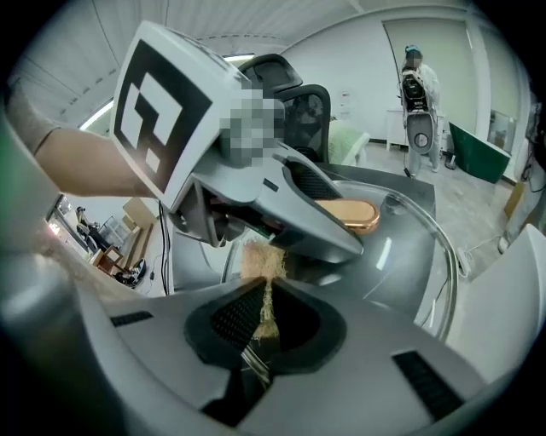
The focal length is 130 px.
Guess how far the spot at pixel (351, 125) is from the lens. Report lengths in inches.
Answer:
25.8 inches
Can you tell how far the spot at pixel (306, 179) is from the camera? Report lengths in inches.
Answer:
5.2 inches
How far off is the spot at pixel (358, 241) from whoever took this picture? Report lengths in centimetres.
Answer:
10.9 centimetres
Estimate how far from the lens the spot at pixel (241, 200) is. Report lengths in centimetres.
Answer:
7.4 centimetres
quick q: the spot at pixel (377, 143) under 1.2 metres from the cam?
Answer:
no
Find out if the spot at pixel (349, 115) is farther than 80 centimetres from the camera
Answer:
yes
